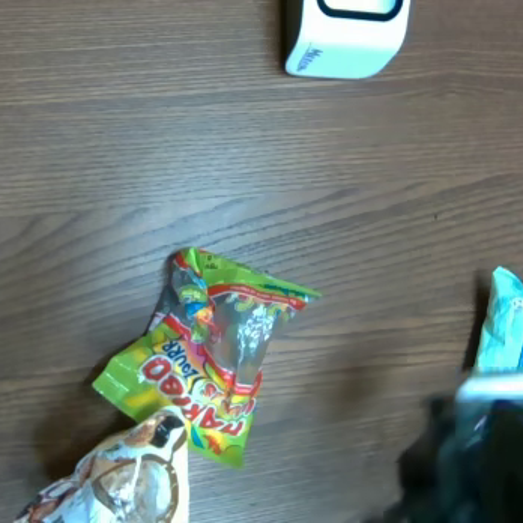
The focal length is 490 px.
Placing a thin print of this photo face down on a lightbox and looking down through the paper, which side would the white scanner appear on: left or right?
left
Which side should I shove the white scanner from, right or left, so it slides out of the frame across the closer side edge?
left
